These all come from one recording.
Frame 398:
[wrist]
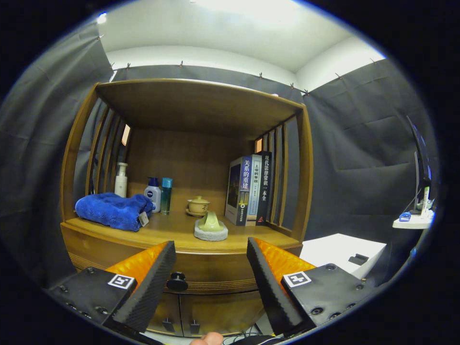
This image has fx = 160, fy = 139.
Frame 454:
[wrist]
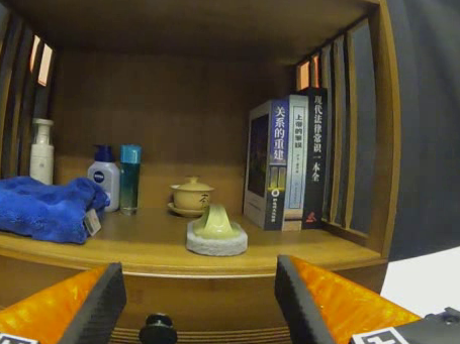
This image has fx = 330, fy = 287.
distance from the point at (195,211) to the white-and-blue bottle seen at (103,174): 0.192 m.
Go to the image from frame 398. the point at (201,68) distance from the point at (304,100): 1.152 m.
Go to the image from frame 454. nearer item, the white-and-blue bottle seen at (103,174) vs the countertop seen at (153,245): The countertop.
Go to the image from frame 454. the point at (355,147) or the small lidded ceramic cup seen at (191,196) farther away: The small lidded ceramic cup seen at (191,196).
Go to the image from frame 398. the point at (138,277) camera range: 0.066 m.
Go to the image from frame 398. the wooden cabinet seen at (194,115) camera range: 0.478 m.
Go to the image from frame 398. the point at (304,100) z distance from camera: 1.455 m.
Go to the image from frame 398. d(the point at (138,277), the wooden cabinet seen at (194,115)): 0.511 m.
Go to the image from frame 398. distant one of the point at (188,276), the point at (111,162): The point at (111,162).
